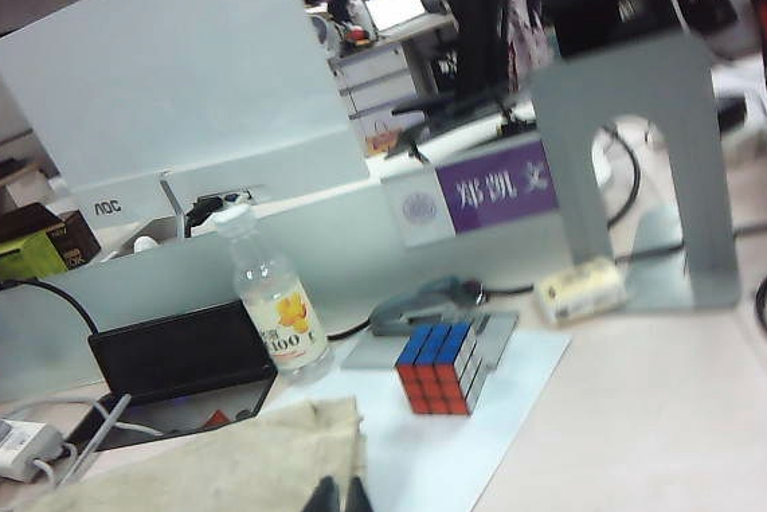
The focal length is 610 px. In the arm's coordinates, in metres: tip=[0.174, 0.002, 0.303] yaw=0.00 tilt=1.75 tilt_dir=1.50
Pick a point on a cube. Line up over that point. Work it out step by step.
Cube: pixel (437, 367)
Spot straight below the gripper: below the picture
Offset right in the picture ~ -0.033 m
Offset up in the picture ~ 0.383 m
Picture right, in the arm's axes = (cos(yaw), sin(yaw)) = (cos(0.00), sin(0.00)) = (1.000, 0.000)
Picture up, in the arm's axes = (-sin(yaw), cos(yaw)) = (0.000, 1.000)
Move = offset right * picture right + offset up * picture up = -0.033 * (1.000, 0.000) + 0.383 * (0.000, 1.000) = (-0.033, 0.383) m
Goal = tip + move = (0.174, 0.002) + (-0.033, 0.383) = (0.141, 0.385) m
Distance to move = sqrt((-0.033)**2 + 0.383**2) = 0.384 m
Already lined up (within 0.02 m)? 0.384 >= 0.02, so no
